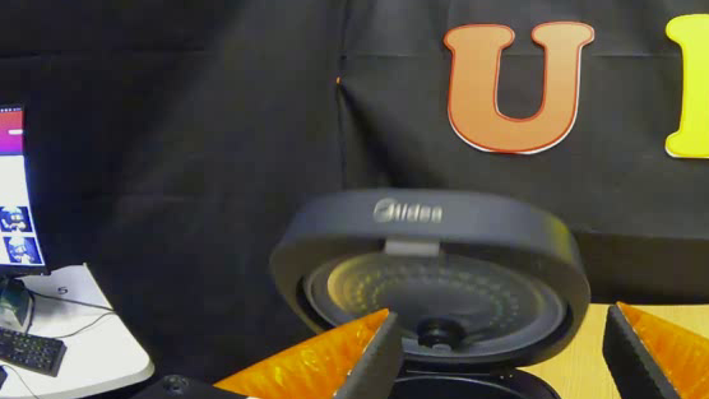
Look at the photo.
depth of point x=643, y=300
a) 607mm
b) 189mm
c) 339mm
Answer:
a
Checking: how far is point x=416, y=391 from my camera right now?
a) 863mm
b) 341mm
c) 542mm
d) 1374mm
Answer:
b
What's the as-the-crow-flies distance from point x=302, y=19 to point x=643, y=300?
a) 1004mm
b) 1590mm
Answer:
a
